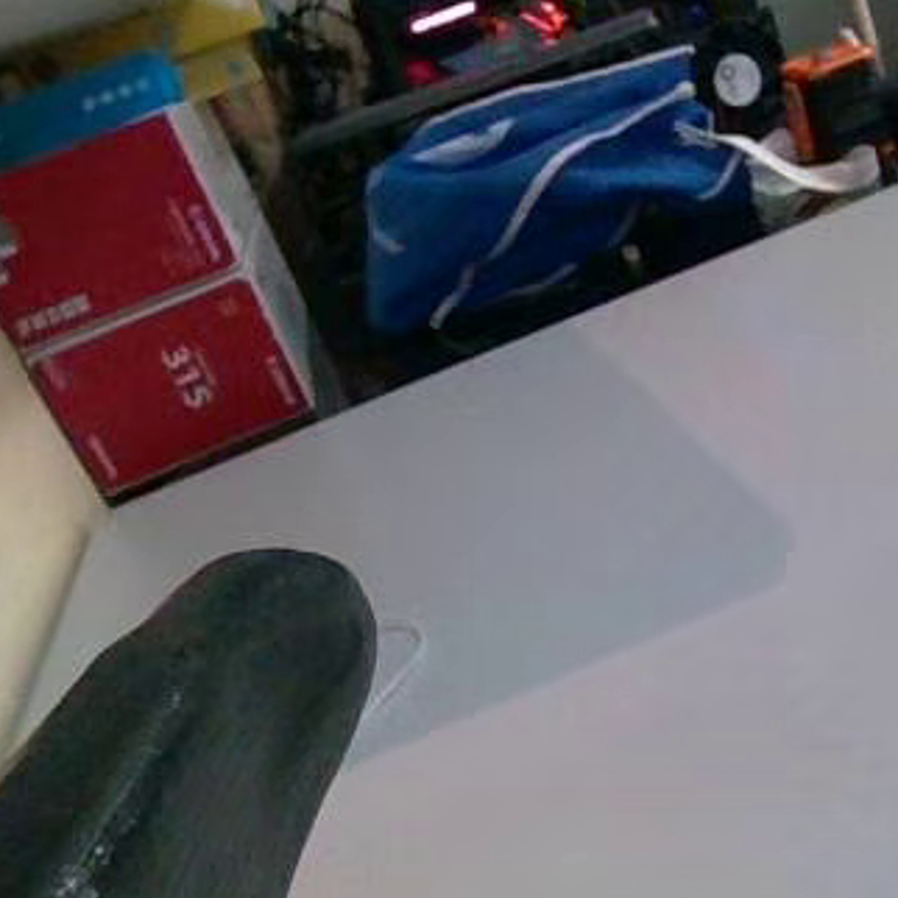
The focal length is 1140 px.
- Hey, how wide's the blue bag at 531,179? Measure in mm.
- 143 mm.
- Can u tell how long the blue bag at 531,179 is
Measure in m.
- 0.271 m.
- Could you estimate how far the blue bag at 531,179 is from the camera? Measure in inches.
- 31.1 in.
